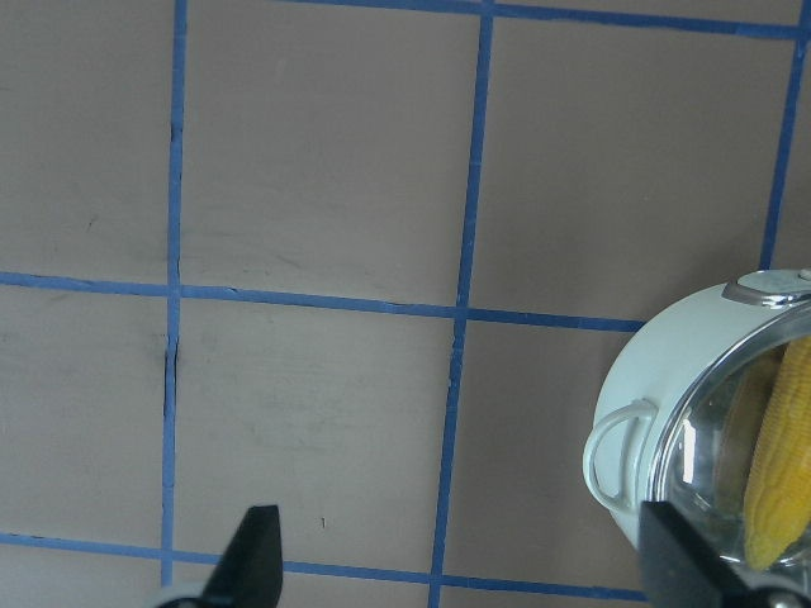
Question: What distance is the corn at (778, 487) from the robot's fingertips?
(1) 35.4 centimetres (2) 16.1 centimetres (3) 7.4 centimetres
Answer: 1

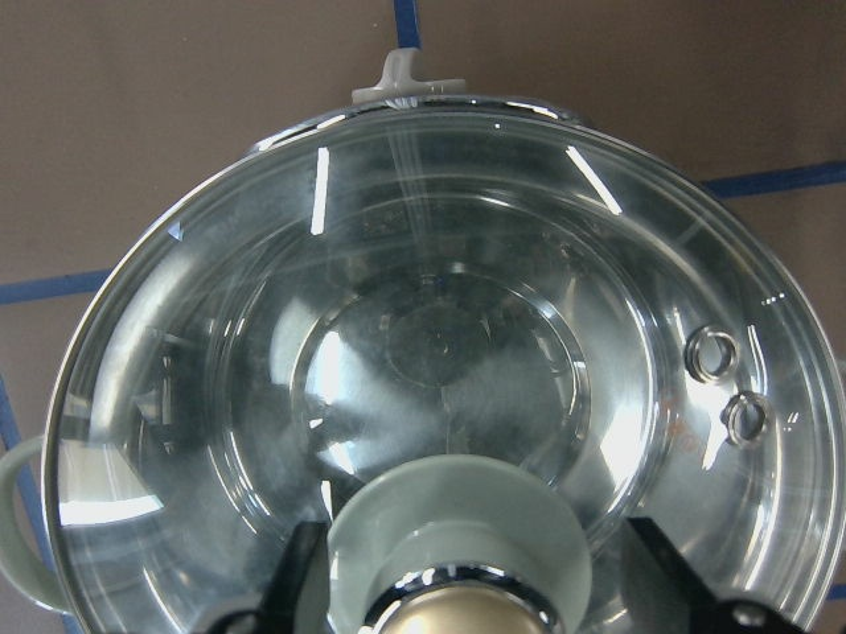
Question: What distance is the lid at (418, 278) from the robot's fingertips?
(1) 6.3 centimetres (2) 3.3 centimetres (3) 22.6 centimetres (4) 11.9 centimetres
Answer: 4

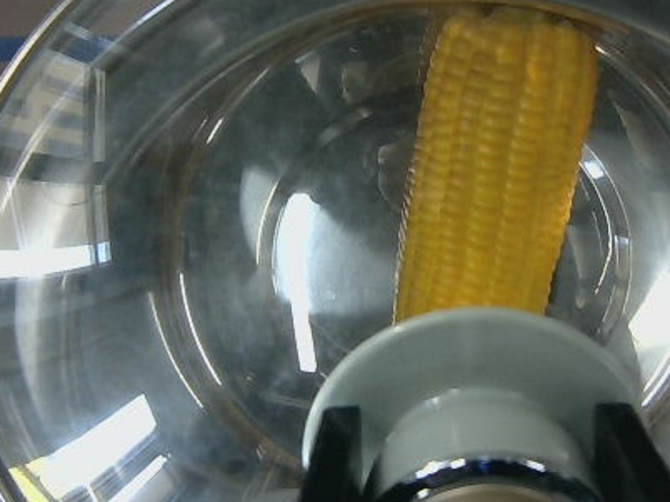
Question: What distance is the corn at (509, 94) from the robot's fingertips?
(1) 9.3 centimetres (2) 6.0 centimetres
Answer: 1

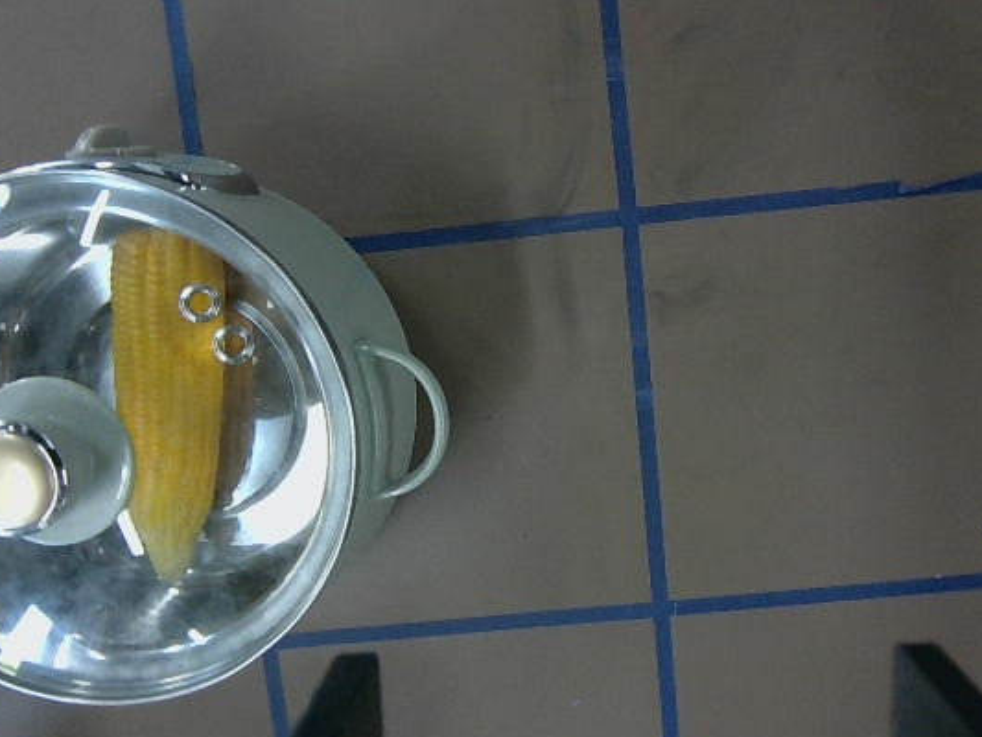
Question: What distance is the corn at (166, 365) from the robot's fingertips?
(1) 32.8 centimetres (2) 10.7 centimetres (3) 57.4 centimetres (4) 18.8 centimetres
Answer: 1

